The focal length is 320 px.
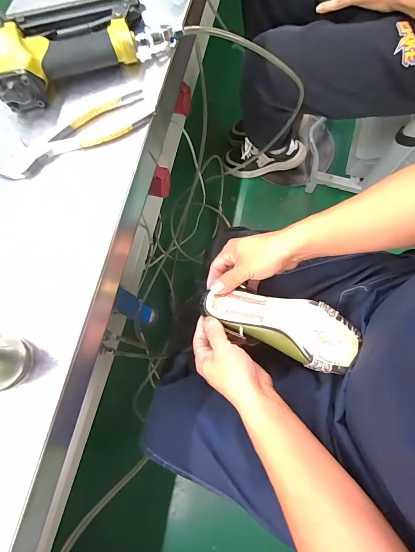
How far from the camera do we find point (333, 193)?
1.101 metres

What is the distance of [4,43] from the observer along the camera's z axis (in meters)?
0.383

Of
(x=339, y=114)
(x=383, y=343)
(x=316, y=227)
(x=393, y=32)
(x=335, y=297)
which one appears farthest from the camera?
(x=339, y=114)

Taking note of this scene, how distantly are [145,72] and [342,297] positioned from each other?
0.419 metres

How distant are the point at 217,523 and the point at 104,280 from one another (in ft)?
2.733

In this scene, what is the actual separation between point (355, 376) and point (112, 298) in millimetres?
369

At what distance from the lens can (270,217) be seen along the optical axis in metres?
1.173

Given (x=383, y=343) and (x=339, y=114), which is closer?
(x=383, y=343)

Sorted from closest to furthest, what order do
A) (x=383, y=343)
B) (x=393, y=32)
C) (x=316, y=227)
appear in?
(x=383, y=343) → (x=316, y=227) → (x=393, y=32)

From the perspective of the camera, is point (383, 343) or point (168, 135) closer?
point (383, 343)

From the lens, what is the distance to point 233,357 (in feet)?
1.321

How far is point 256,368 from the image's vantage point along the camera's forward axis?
40.7 cm

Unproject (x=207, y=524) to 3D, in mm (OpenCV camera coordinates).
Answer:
(6, 707, 933)

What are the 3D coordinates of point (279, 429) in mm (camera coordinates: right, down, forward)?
(81, 169, 353)

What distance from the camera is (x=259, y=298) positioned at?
0.444 meters

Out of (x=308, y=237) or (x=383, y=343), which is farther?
(x=308, y=237)

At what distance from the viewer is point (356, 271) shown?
0.453 meters

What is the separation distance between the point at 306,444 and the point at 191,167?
764 millimetres

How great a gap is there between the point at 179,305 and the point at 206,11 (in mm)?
866

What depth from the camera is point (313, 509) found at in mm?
307

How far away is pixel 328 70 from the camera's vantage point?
2.040ft

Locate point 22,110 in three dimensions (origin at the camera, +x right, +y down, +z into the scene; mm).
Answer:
(-228, -206, 406)

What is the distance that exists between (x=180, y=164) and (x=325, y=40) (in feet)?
1.486
